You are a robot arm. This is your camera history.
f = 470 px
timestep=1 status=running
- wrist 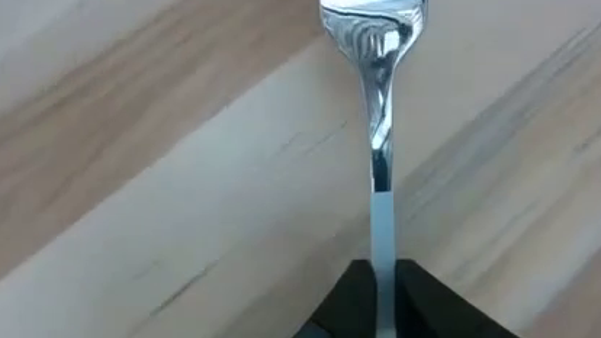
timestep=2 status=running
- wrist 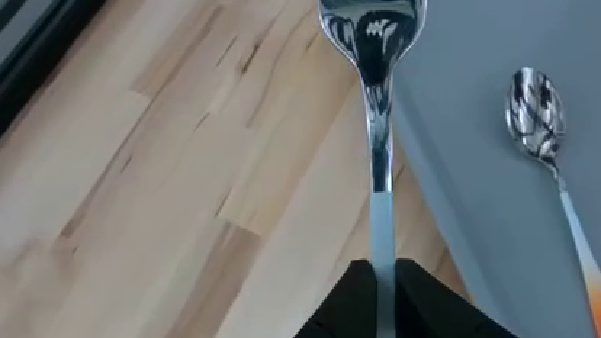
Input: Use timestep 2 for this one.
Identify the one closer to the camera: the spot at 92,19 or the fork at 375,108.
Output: the fork at 375,108
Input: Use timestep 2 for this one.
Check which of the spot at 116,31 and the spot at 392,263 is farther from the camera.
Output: the spot at 116,31
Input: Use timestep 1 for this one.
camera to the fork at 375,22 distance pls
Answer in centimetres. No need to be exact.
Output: 11 cm
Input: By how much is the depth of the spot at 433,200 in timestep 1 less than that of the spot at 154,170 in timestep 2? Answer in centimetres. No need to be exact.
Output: 20 cm
